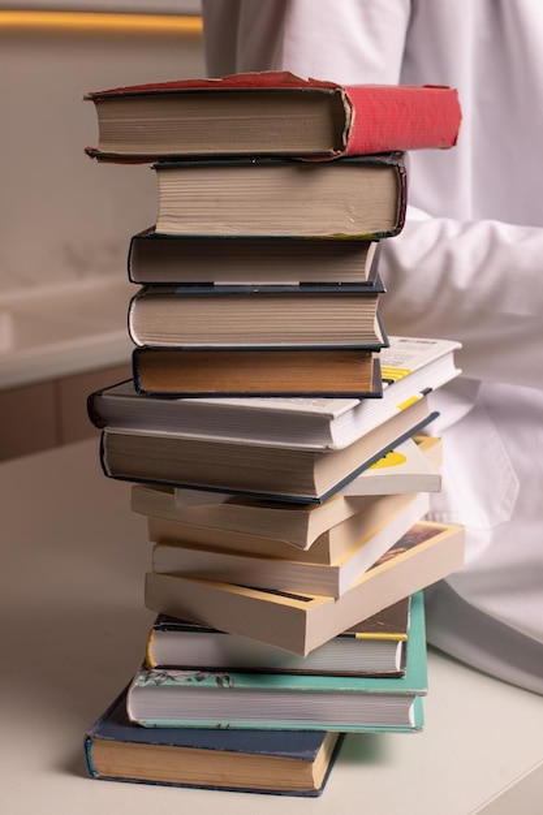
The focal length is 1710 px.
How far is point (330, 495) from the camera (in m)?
0.983
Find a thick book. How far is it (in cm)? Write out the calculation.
Pixel: (270, 119)
Edge pixels: (98, 119), (460, 116)
Span in the image = sqrt((460 - 98)^2 + (119 - 116)^2) = 362 px
Real span: about 20.0 cm
Distance from the camera = focal length * real span / span in the image = 1710 * 20.0 / 362 = 94.5 cm
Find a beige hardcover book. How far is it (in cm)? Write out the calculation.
Pixel: (311, 609)
Edge pixels: (147, 607), (462, 560)
Span in the image = sqrt((462 - 147)^2 + (607 - 560)^2) = 318 px
Real span: about 19.3 cm
Distance from the camera = focal length * real span / span in the image = 1710 * 19.3 / 318 = 103.8 cm
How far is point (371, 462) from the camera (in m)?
1.025
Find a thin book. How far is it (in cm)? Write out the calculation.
Pixel: (285, 414)
Edge pixels: (95, 425), (457, 372)
Span in the image = sqrt((457 - 95)^2 + (425 - 372)^2) = 366 px
Real span: about 21.5 cm
Distance from the camera = focal length * real span / span in the image = 1710 * 21.5 / 366 = 100.5 cm
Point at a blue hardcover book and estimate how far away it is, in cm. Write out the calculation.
Pixel: (285, 697)
Edge pixels: (126, 707), (426, 686)
Span in the image = sqrt((426 - 126)^2 + (707 - 686)^2) = 301 px
Real span: about 18.0 cm
Distance from the camera = focal length * real span / span in the image = 1710 * 18.0 / 301 = 102.3 cm
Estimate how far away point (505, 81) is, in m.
1.239
